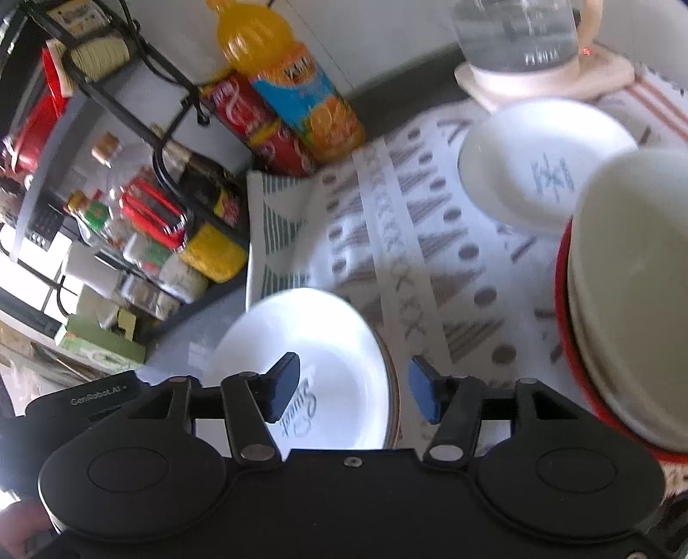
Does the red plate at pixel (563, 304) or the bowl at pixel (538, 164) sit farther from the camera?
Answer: bowl
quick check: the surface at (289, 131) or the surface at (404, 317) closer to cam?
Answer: surface at (404, 317)
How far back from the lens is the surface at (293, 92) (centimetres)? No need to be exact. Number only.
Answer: 32
